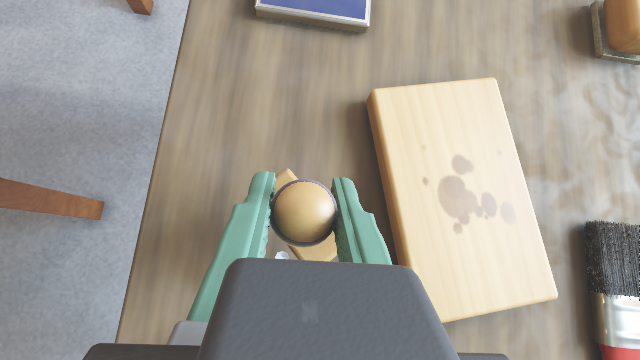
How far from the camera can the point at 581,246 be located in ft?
0.847

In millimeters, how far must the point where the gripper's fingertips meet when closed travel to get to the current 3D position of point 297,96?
117

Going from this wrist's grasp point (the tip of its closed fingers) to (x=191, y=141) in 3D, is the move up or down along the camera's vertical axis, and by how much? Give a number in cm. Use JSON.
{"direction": "up", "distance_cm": 3.5}

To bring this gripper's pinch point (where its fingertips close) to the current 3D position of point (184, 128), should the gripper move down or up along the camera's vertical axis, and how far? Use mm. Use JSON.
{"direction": "up", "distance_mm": 45}

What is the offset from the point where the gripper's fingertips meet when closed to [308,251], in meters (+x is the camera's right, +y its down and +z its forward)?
(0.002, 0.038, 0.014)

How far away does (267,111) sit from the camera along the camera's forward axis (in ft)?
0.829

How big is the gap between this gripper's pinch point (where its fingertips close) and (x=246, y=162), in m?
0.090

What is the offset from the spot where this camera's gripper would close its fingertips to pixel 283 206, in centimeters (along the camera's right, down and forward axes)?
(-0.6, 0.7, -3.8)

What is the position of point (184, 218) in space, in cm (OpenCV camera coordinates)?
(-10.1, 2.9, 22.9)

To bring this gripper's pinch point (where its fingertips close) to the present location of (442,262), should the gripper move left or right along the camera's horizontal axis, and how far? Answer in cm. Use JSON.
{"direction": "right", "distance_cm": 9.7}

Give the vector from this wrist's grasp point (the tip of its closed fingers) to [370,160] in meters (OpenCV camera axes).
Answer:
(0.051, -0.021, 0.085)

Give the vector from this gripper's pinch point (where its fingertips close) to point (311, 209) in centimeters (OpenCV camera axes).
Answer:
(0.6, 0.8, -4.1)

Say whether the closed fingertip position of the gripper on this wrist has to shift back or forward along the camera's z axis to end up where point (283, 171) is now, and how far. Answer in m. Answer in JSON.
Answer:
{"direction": "forward", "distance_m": 0.022}

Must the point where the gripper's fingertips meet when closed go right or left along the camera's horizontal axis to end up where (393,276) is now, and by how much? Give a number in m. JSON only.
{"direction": "right", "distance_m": 0.021}

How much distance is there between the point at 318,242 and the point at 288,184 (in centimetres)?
2.9

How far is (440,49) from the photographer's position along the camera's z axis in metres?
0.283

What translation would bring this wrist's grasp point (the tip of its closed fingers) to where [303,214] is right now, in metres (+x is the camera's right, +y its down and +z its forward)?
(0.002, 0.010, -0.042)

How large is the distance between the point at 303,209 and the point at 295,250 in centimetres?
6.3

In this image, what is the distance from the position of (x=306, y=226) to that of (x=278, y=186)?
0.212ft

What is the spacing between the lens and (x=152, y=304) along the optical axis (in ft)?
0.706
